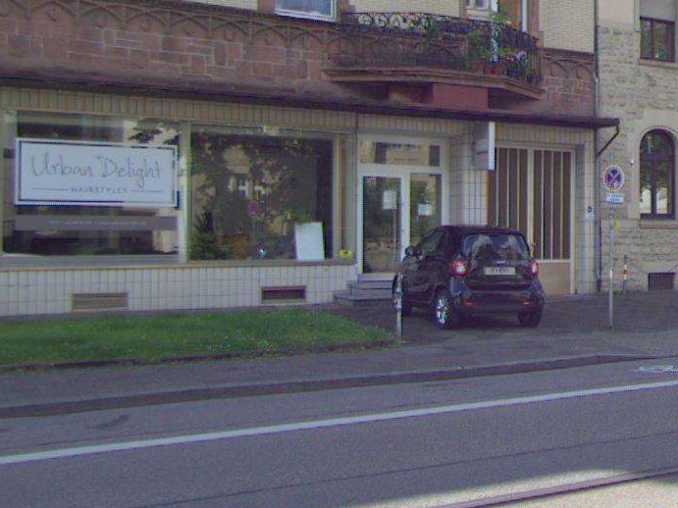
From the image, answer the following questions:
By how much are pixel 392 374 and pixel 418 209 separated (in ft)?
35.9

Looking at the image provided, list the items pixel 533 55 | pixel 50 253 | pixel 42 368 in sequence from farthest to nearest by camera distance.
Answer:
pixel 533 55
pixel 50 253
pixel 42 368

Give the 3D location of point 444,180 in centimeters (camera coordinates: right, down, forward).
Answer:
(216, -143, 1989)

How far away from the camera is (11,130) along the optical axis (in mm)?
20509

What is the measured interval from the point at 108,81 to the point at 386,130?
17.4ft

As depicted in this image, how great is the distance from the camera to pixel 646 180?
70.1ft

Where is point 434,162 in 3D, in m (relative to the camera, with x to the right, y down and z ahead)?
(1.94, -1.79, 19.81)

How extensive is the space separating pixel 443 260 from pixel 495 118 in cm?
596

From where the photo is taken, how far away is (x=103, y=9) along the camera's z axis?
17027 mm

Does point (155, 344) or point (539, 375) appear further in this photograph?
point (155, 344)

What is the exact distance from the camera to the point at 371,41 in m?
18.6

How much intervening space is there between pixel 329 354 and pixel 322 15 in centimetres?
832

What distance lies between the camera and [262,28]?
58.8ft

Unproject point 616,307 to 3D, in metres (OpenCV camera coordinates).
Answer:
(4.84, 0.94, 16.51)

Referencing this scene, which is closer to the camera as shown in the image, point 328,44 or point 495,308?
point 495,308

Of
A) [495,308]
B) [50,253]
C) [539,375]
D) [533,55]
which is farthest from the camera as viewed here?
[533,55]

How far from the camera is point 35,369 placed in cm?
1096

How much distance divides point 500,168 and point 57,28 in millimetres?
8484

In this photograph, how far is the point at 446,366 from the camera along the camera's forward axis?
1156cm

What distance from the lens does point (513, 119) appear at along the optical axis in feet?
64.8

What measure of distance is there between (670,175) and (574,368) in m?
12.1

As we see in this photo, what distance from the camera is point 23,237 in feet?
65.4
